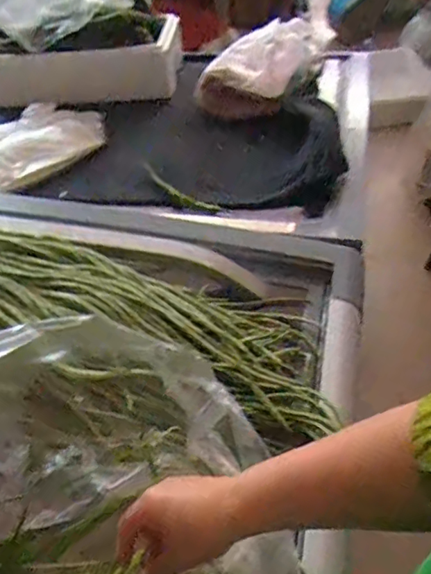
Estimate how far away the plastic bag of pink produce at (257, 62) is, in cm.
109.0
